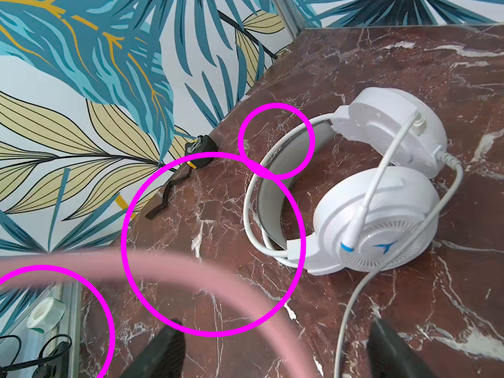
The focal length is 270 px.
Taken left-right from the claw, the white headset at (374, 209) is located 7.1 centimetres right.
